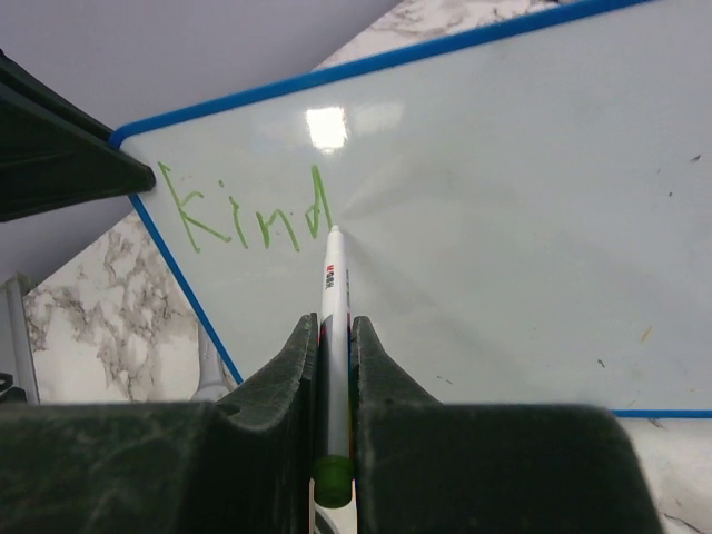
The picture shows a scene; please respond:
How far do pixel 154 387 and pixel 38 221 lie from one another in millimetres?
317

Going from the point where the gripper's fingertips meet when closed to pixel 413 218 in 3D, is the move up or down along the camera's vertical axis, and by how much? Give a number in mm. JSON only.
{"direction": "up", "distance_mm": 43}

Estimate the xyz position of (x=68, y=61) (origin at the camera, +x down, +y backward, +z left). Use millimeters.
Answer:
(-229, -472, 319)

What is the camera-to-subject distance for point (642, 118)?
157mm

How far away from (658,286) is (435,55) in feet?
0.459

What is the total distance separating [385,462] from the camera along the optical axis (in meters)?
0.032

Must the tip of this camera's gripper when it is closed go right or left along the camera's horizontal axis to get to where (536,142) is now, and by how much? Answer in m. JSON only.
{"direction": "right", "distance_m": 0.075}

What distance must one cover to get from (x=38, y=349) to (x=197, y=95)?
0.359 meters

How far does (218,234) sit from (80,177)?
6.9 centimetres

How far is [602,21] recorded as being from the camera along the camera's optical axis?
0.471ft

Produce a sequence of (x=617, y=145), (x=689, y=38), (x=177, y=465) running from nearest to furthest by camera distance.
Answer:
(x=177, y=465), (x=689, y=38), (x=617, y=145)

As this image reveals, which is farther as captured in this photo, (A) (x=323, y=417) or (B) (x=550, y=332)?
(B) (x=550, y=332)

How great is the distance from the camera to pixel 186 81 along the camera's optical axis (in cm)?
55.0

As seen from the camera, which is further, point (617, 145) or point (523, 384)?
point (523, 384)

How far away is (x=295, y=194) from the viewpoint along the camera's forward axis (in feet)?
0.681

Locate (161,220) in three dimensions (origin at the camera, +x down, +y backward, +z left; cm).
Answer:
(-2.7, -23.5, 10.7)

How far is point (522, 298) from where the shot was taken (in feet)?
0.692

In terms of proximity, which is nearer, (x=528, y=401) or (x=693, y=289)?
(x=693, y=289)

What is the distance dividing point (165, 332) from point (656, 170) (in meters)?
0.409

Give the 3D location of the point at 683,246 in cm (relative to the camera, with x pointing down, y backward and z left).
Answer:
(-1.0, -18.0, -13.5)

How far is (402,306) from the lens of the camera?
23.1 cm

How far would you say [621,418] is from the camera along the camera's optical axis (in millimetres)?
255

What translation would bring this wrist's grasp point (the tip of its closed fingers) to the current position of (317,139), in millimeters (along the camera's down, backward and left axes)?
(-76, -41, 12)

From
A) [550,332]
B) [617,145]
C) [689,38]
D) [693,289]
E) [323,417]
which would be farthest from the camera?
[550,332]

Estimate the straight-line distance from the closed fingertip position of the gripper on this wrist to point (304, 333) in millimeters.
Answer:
24

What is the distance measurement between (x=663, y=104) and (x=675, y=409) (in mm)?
166

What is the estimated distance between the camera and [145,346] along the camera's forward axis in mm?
421
